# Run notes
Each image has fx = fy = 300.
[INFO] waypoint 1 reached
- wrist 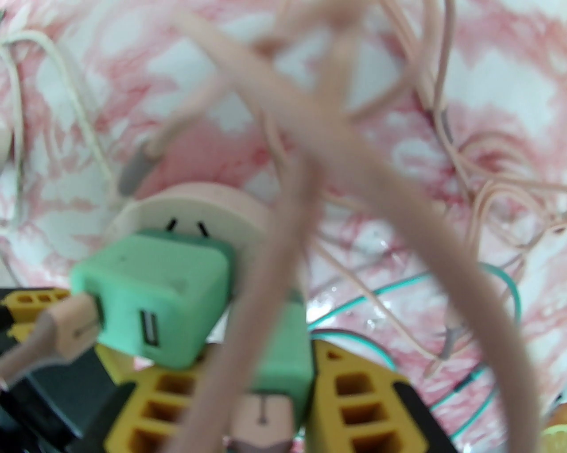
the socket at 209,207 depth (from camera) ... 10.7 cm.
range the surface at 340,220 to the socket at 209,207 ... 6.2 cm.
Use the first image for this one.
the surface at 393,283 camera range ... 13.9 cm.
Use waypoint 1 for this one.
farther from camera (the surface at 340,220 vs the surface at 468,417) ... The surface at 468,417.
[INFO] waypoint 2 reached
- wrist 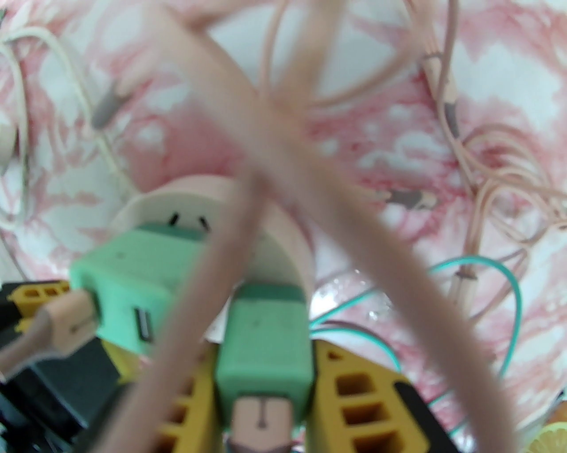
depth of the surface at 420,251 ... 13.4 cm.
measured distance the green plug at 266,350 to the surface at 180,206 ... 6.2 cm.
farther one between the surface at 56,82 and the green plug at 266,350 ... The surface at 56,82.
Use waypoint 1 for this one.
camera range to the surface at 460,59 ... 10.8 cm.
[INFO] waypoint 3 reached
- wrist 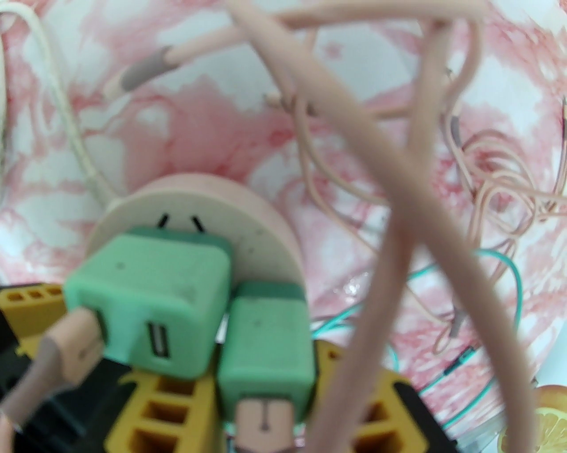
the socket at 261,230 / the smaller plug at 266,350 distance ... 4.3 cm.
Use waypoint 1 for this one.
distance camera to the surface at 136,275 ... 7.2 cm.
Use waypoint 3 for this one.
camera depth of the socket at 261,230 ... 10.2 cm.
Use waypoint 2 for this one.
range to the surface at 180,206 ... 10.9 cm.
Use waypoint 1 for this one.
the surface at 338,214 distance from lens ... 13.4 cm.
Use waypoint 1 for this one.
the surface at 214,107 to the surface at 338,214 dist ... 7.5 cm.
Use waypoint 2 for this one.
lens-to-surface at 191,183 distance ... 12.1 cm.
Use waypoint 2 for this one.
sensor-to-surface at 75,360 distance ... 7.8 cm.
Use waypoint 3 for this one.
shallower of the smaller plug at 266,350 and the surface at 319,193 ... The smaller plug at 266,350.
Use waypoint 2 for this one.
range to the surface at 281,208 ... 13.8 cm.
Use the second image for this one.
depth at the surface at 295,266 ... 10.7 cm.
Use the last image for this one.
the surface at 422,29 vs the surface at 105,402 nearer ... The surface at 105,402.
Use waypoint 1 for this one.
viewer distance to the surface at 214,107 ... 12.7 cm.
